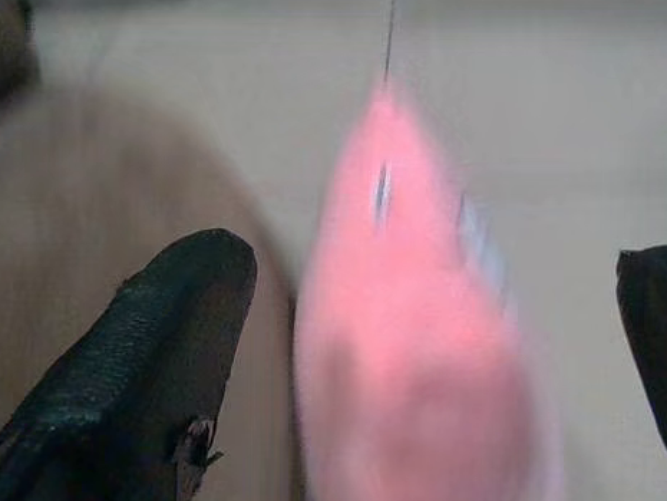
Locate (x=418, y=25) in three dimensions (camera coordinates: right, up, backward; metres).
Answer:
(0.140, 0.376, -0.952)

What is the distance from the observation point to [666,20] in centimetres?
83.5

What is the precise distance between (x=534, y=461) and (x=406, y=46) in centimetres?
79.4

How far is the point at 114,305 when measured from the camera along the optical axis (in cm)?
7.6

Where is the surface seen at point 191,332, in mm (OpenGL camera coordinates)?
(-17, -10, -75)

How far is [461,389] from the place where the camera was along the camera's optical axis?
0.834 feet

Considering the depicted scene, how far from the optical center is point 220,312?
8.6 centimetres

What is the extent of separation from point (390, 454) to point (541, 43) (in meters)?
0.80

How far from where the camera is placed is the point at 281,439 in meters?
0.29

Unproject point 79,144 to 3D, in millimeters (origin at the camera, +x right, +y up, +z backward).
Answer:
(-171, 72, -408)

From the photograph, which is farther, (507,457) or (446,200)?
(446,200)

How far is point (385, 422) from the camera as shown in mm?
245

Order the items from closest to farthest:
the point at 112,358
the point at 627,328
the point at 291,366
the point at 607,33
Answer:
the point at 112,358 < the point at 627,328 < the point at 291,366 < the point at 607,33

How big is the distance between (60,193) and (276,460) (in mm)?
214

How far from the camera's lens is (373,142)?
345 millimetres

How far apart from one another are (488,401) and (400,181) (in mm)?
127

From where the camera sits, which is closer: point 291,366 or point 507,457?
point 507,457

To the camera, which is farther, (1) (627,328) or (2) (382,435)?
(2) (382,435)

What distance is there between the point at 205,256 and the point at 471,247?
0.24 m

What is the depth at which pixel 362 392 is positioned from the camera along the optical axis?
0.834 ft

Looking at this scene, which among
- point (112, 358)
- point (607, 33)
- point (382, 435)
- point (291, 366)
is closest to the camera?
point (112, 358)

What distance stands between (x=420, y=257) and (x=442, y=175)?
6.2 cm

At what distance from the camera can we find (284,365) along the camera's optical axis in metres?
0.31
